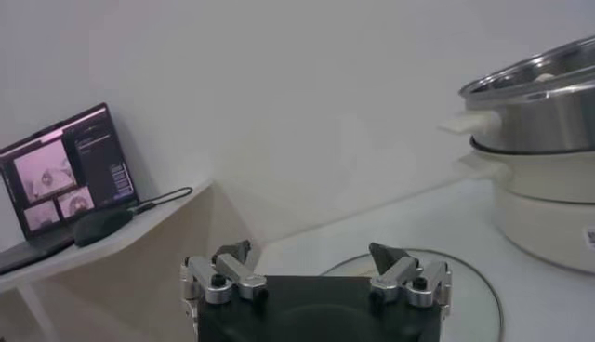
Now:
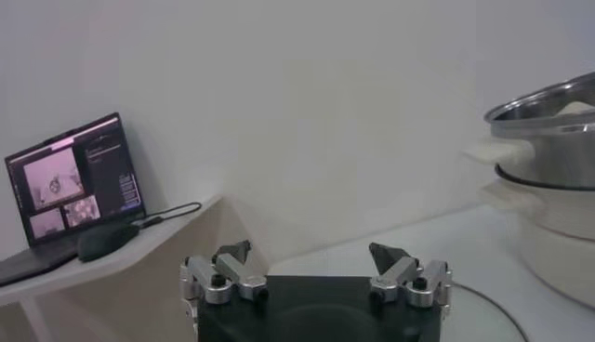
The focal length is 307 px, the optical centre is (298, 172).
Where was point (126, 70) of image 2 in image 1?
[111, 59]
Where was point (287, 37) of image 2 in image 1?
[270, 21]
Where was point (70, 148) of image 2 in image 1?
[59, 140]
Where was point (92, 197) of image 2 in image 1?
[85, 188]
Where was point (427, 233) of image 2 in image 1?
[412, 208]
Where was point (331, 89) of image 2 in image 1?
[315, 72]
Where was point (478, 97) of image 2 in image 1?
[458, 74]
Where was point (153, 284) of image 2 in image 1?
[151, 270]
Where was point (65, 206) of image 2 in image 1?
[58, 198]
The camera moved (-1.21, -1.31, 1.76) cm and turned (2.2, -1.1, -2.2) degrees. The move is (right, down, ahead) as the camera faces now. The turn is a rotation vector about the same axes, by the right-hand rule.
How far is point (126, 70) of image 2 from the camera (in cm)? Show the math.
Match in image 1: (111, 59)
Lens distortion: small
Corrected for the turn = (111, 59) rotated by (-2.2, 1.1, 2.2) degrees = (126, 67)
Disparity in y = 67 − 70 = -3 px, too small to triangulate
Estimated depth ≈ 70.8 cm
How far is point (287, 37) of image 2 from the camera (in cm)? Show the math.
Match in image 1: (270, 21)
Lens distortion: small
Corrected for the turn = (270, 21) rotated by (-2.2, 1.1, 2.2) degrees = (282, 35)
Disparity in x = 282 − 287 = -5 px, too small to triangulate
Estimated depth ≈ 64.1 cm
